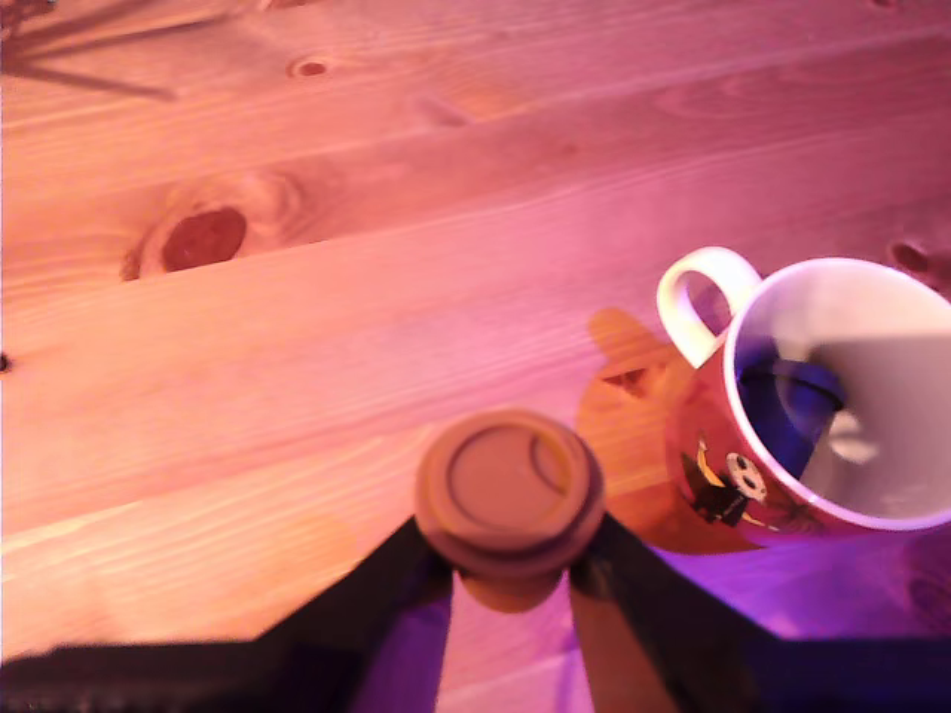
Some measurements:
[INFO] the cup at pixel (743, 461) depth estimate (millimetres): 193
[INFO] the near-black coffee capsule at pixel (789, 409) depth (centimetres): 23.6
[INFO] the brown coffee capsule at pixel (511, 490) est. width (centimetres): 3.0
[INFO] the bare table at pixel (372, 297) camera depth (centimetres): 28.4
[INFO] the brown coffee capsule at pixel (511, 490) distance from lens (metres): 0.104
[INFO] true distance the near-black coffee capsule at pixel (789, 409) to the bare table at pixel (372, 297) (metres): 0.167
